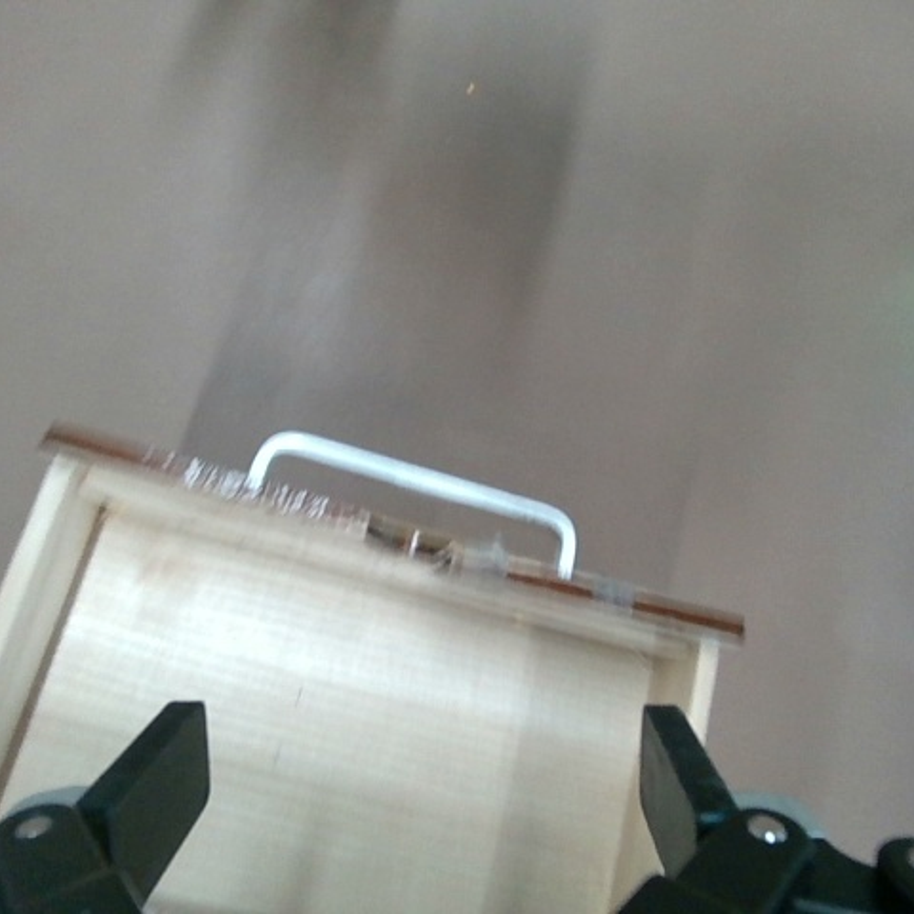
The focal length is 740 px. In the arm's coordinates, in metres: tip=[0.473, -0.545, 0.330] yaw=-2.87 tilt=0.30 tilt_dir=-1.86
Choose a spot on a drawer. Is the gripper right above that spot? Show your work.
Drawer: pixel (332, 667)
Spot straight below the gripper: (385, 658)
Offset right in the image: about -0.026 m
Offset up in the image: about -0.004 m
Image right, in the arm's axes = (cos(yaw), sin(yaw)) = (cos(-2.87), sin(-2.87)) = (-0.963, -0.268)
Image up, in the arm's axes = (-sin(yaw), cos(yaw)) = (0.268, -0.963)
Move = offset right * image right + offset up * image up = -0.026 * (-0.963, -0.268) + (-0.004) * (0.268, -0.963) = (0.024, 0.011) m
New position = tip + move = (0.473, -0.545) + (0.024, 0.011) = (0.497, -0.534) m
Length of the move = sqrt(0.024^2 + 0.011^2) = 0.026 m
Lined up (within 0.02 m)? 0.026 >= 0.02, so no
